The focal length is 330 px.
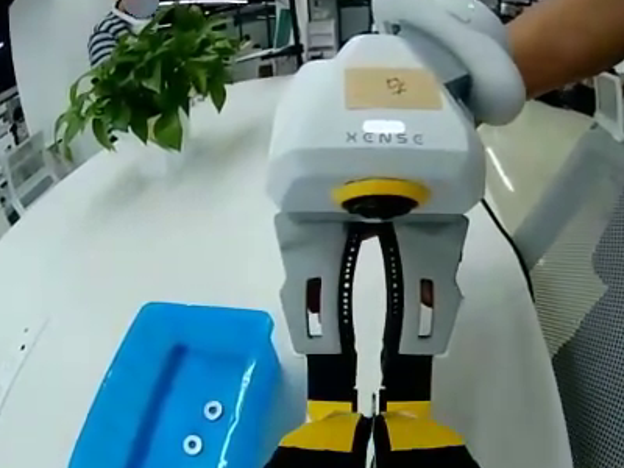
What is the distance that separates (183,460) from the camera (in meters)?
0.183

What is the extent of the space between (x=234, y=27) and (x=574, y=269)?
6504 millimetres

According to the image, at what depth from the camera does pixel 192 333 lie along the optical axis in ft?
0.840

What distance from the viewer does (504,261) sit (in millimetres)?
301

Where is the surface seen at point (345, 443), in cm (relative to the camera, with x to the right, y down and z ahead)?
(0.8, 6.0, 8.0)

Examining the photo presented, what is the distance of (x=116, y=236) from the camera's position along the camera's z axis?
18.37 inches

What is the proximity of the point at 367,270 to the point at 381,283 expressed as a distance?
0.075 ft

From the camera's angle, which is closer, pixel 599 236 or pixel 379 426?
pixel 379 426

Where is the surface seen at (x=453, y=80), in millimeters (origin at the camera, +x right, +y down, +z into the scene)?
(38, -46, 82)

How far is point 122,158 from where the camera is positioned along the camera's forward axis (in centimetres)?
84.2

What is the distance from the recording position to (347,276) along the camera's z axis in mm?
143

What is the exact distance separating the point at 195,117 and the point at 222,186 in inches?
26.46

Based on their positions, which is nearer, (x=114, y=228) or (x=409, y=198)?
(x=409, y=198)

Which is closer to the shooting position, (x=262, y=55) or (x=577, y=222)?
(x=577, y=222)

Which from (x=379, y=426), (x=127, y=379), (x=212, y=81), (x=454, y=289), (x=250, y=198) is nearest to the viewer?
(x=379, y=426)

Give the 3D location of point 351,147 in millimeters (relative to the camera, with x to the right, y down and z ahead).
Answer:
(9, -21, 77)

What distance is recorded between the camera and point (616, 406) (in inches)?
5.49

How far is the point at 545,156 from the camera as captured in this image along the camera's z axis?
2286 mm

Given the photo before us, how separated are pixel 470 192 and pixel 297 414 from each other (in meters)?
0.194

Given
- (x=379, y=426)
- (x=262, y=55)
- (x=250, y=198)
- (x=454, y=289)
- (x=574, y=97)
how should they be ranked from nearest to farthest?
(x=379, y=426), (x=454, y=289), (x=250, y=198), (x=262, y=55), (x=574, y=97)

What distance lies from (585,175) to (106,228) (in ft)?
2.234

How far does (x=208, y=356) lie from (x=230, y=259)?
0.436 feet

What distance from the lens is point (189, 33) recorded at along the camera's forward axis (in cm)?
50.8
